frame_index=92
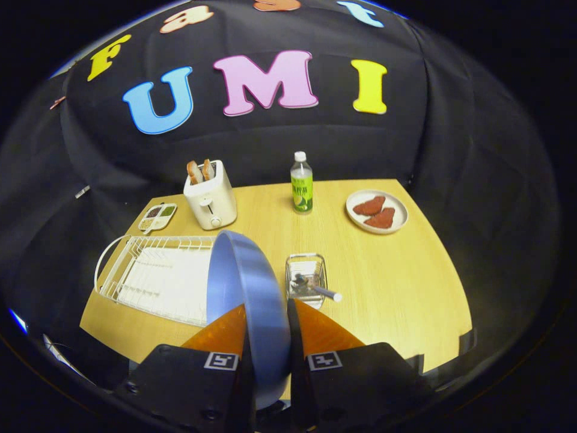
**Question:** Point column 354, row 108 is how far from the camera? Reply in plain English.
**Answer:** 629 millimetres or so.

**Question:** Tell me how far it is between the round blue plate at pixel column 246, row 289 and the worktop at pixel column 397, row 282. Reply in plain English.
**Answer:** Roughly 409 millimetres in a straight line.

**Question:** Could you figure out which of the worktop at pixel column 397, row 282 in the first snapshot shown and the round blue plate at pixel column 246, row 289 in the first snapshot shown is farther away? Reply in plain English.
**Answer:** The worktop is more distant.

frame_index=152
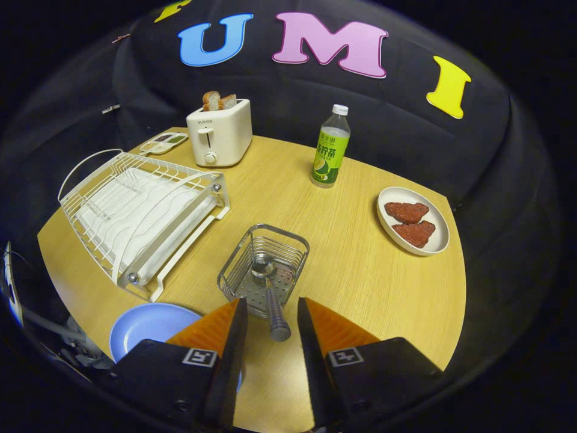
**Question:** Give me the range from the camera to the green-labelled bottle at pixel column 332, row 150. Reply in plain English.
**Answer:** 363 millimetres or so.

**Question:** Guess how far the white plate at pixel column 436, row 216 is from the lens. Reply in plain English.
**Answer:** I'd estimate 377 millimetres.

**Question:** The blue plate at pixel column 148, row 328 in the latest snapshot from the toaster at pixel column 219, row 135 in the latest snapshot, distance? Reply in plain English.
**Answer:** Around 437 millimetres.

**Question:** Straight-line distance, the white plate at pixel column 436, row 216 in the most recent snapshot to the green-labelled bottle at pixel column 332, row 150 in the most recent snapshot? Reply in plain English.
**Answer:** Just about 309 millimetres.

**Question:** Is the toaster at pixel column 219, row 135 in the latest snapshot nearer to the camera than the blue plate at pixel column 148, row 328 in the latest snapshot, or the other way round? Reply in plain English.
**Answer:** The nearer one is the blue plate.

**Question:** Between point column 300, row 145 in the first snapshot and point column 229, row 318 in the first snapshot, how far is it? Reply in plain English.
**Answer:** It comes to 741 millimetres.

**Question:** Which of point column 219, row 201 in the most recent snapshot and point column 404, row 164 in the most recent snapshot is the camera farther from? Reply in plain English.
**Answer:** Point column 404, row 164 in the most recent snapshot, by depth.

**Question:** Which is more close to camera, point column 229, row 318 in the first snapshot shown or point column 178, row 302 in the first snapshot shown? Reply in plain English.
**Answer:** Point column 229, row 318 in the first snapshot shown, I think.

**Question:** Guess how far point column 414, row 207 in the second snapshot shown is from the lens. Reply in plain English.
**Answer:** About 394 millimetres from the camera.

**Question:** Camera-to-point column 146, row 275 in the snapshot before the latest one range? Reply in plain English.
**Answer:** Point column 146, row 275 in the snapshot before the latest one sits about 426 millimetres away.

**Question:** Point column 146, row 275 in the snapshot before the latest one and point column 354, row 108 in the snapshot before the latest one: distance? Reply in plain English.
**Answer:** Approximately 963 millimetres.

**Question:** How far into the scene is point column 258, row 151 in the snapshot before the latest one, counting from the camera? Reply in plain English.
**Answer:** The camera is 726 millimetres from point column 258, row 151 in the snapshot before the latest one.

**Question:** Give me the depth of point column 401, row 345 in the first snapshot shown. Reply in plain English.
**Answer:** Roughly 251 millimetres from the viewpoint.

